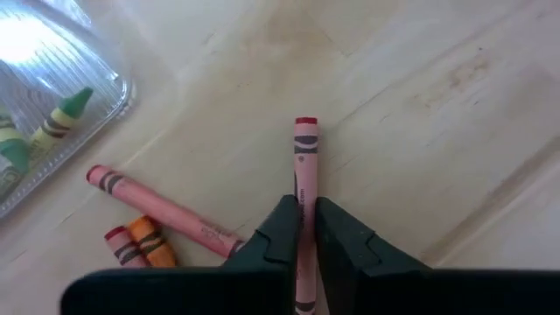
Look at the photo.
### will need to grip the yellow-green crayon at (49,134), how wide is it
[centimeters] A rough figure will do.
Around 1 centimeter.

